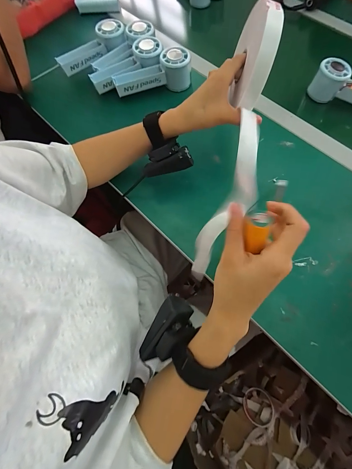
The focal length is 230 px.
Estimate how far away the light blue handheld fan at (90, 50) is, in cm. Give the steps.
Edge pixels: (62, 69), (122, 23)
Real size ≈ 15.3 cm
Size in pixels = √((122 - 62)² + (69 - 23)²) = 76 px
Depth = focal length · real size / size in pixels = 230 · 15.3 / 76 = 46.3 cm
